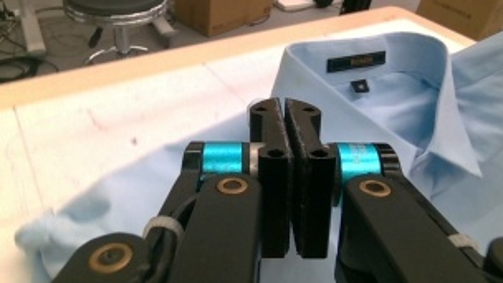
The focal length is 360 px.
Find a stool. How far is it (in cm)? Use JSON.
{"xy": [118, 2], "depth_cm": 108.9}
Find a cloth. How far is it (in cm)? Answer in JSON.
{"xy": [500, 182], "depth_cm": 31.3}
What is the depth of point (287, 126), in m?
0.113
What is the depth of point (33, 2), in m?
2.003
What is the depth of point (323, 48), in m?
0.231
